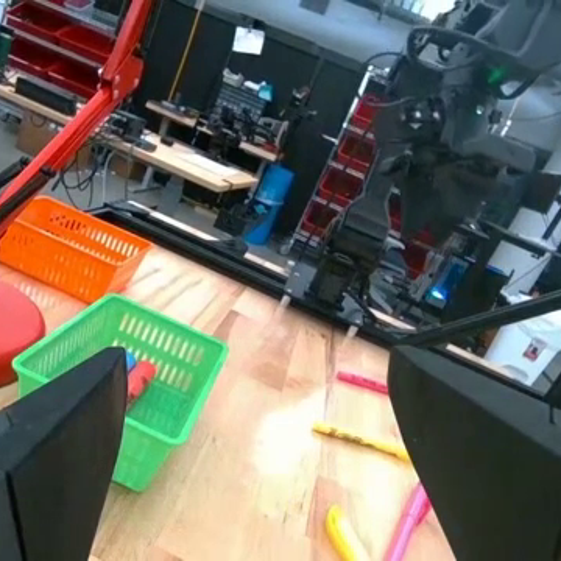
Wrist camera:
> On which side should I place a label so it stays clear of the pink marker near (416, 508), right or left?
left
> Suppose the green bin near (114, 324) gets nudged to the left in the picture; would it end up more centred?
no
